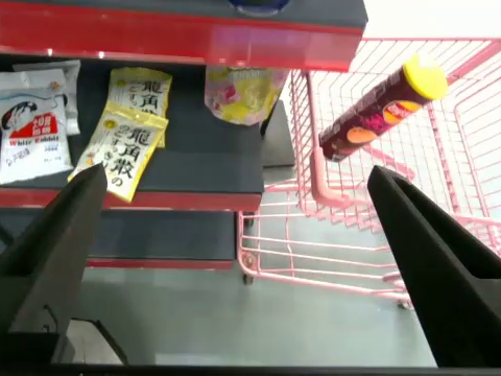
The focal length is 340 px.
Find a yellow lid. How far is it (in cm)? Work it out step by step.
Position in the image: (425, 77)
Edge pixels: (410, 58), (443, 97)
Apparent size = √((443 - 410)² + (97 - 58)²) = 51 px
Real size ≈ 6.7 cm
Distance = focal length · real size / apparent size = 340 · 6.7 / 51 = 44.7 cm
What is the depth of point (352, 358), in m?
1.077
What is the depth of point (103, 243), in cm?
101.7
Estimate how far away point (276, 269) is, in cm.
111.0
